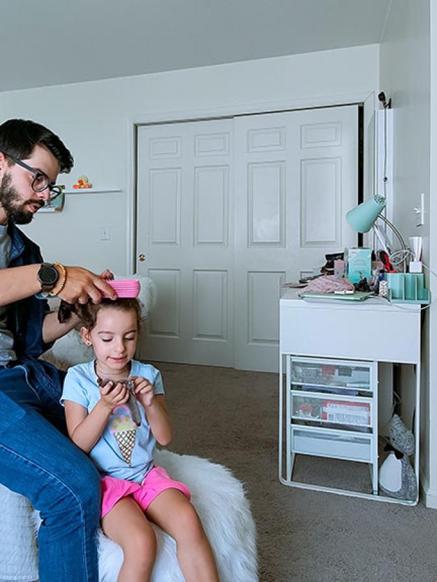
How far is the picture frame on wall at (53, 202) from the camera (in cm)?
448.4
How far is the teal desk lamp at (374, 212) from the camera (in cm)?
196.8
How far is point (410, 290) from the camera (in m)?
1.82
